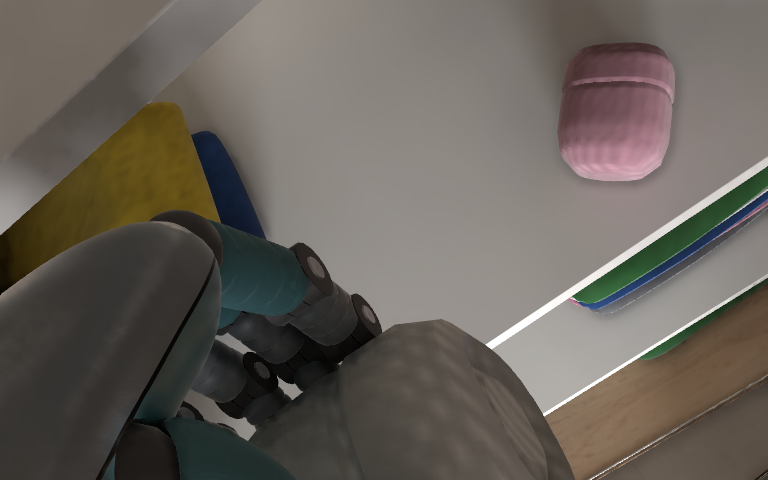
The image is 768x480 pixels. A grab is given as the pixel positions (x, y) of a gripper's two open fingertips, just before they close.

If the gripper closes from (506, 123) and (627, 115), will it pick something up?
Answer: No

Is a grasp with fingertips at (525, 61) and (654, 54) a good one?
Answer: No

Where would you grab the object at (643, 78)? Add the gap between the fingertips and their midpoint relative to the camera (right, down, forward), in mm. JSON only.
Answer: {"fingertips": [[551, 120], [690, 116]], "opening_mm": 88, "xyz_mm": [153, -80, 481]}

